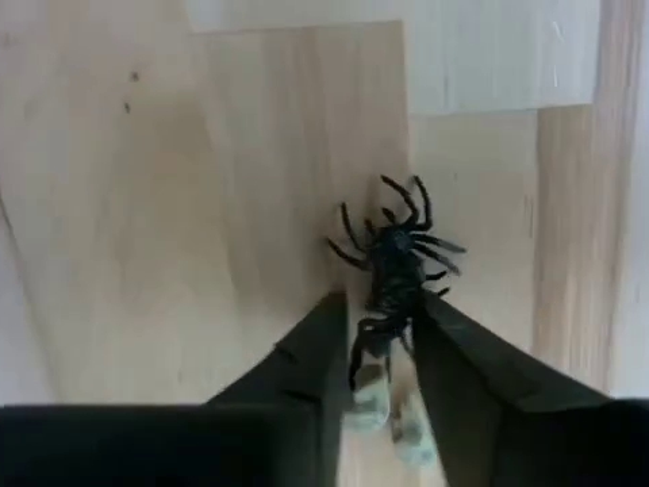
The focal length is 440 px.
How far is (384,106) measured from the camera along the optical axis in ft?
0.308

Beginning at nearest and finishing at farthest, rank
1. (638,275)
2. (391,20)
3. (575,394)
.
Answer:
1. (575,394)
2. (391,20)
3. (638,275)

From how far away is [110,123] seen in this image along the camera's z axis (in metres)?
0.092

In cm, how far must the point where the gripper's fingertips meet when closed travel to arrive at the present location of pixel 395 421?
2.9

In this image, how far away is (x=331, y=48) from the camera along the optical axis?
9.0cm

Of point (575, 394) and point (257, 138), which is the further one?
point (257, 138)

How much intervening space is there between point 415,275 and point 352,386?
1.18 inches

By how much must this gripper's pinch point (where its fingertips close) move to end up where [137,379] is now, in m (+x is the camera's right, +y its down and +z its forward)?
(-0.062, 0.015, 0.001)

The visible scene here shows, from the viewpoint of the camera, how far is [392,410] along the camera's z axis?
0.112 metres

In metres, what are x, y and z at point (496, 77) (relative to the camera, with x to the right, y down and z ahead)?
(0.038, -0.036, 0.094)

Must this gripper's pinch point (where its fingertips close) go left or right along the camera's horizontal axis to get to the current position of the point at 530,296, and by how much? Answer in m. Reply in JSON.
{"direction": "right", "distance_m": 0.037}

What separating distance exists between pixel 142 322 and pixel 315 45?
0.073 metres

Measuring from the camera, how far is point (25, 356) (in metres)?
0.106

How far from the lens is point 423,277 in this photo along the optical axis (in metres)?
0.103

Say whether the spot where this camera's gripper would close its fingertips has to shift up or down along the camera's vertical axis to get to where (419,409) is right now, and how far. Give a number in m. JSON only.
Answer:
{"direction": "down", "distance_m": 0.026}

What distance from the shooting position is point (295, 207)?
0.099 m

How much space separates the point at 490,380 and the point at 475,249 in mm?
47

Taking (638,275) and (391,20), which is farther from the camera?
(638,275)

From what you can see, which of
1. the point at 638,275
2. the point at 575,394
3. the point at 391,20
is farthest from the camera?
the point at 638,275

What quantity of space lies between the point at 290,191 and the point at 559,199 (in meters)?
0.064

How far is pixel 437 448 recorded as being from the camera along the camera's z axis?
0.285ft

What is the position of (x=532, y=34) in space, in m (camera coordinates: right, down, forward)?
(0.045, -0.045, 0.091)

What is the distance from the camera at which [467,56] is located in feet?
0.301

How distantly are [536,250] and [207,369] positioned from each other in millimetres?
87

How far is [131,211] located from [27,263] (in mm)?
26

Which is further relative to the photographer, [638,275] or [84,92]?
[638,275]

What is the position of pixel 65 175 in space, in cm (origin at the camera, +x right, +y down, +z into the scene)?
(-5.4, -1.4, 9.4)
